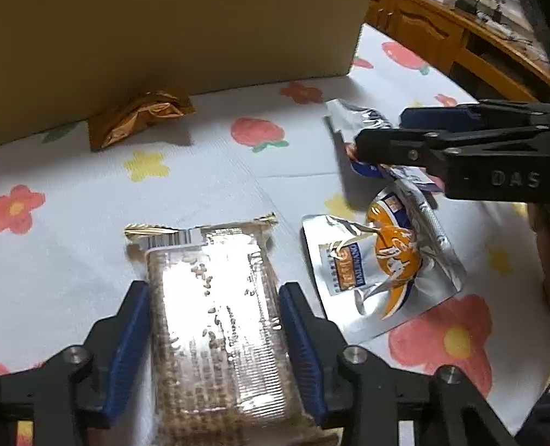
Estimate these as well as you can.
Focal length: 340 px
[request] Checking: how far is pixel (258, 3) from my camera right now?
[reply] About 18.2 cm.
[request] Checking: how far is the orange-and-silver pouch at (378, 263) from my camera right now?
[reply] About 14.3 cm.
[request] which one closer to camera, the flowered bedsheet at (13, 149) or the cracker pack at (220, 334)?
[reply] The cracker pack.
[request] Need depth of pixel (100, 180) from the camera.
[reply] About 15.4 cm.
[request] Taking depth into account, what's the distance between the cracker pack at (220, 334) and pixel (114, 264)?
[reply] About 5.9 cm.
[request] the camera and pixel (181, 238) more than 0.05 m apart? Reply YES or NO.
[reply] YES.
